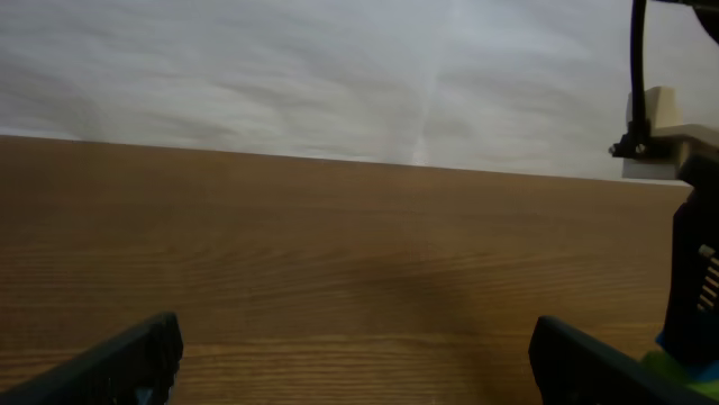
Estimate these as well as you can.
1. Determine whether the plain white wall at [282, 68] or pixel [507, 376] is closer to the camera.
pixel [507, 376]
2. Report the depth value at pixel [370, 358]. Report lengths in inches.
11.8 inches or so.
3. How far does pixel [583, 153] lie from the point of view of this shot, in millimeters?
Roughly 728 millimeters from the viewpoint.
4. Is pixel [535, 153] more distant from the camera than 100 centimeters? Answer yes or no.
No
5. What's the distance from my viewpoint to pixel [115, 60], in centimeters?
Roughly 51.6 centimeters from the viewpoint.
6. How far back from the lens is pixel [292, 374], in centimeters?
Around 27.6 centimeters.
